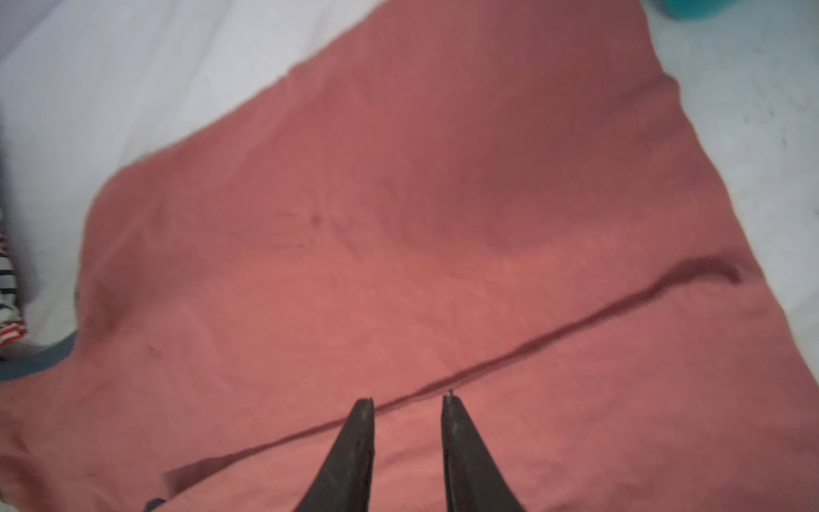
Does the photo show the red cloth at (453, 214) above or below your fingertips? Above.
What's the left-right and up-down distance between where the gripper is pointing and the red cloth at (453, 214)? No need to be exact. 3 cm right and 2 cm up.
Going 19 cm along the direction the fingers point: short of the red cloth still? No
